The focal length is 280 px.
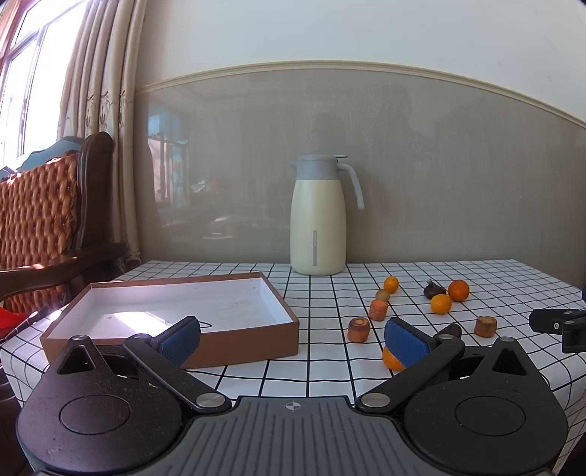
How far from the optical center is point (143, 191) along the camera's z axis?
2.581 ft

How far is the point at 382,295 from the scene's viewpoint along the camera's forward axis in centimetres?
46.8

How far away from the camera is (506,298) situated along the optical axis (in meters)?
0.438

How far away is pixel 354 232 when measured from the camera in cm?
75.8

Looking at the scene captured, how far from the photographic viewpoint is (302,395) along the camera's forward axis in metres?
0.250

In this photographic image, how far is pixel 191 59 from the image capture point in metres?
0.722

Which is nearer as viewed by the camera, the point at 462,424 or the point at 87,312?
the point at 462,424

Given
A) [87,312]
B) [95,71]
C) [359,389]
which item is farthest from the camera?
[95,71]

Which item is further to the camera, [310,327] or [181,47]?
[181,47]

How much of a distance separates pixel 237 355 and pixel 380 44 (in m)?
0.884

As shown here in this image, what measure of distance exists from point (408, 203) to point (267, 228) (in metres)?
0.402

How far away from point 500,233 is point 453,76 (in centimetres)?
51.7

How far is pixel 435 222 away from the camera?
735mm

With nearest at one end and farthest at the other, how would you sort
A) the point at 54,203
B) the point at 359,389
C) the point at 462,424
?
the point at 462,424
the point at 359,389
the point at 54,203

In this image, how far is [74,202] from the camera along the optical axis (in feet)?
1.974

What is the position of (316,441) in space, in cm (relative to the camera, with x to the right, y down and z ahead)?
(0.5, 4.1, 4.6)

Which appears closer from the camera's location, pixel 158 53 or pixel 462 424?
pixel 462 424

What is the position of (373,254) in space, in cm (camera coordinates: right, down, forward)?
(22.4, 4.6, 76.3)

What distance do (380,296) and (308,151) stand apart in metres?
0.444

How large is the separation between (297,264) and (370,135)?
0.400 meters

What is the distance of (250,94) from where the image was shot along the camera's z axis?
72.0cm

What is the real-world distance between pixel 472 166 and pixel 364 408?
866 millimetres

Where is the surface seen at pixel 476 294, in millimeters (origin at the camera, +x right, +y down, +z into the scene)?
(373, 111, 476)
